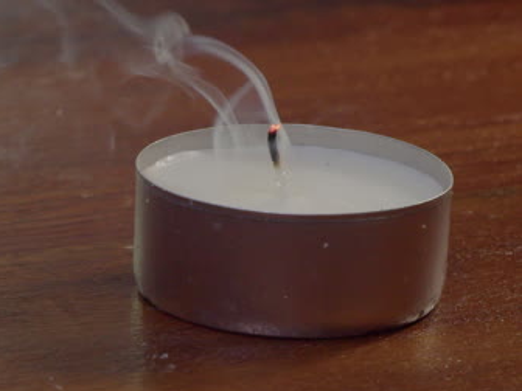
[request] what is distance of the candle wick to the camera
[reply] Maybe 24.3 cm.
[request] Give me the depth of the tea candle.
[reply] Its depth is about 24.5 cm.
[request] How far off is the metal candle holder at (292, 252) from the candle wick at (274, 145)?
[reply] Best guess: 2.4 cm.
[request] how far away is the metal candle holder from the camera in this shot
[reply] The camera is 22.2 cm from the metal candle holder.
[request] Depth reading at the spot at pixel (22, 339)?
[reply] Somewhere near 22.9 cm.
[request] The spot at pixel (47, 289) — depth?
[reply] I'd say 24.4 cm.
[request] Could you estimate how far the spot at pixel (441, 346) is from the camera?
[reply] About 22.9 cm from the camera.
